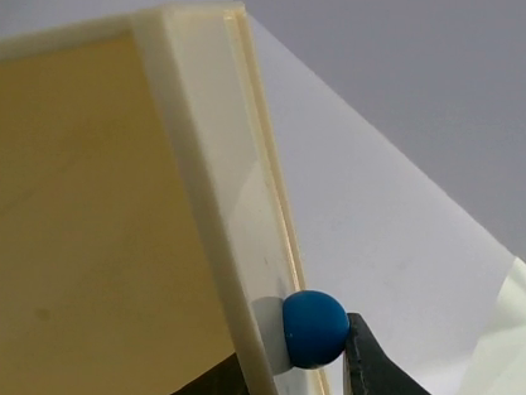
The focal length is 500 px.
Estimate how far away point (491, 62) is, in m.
0.547
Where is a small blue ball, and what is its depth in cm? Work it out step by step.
Position in the image: (317, 323)
Edge pixels: (315, 292), (315, 367)
Apparent size = 367 - 292 = 75 px
Physical size ~ 1.9 cm
Distance from the camera = focal length * physical size / apparent size = 500 * 1.9 / 75 = 12.7 cm
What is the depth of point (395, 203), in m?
0.768
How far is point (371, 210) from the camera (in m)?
0.743
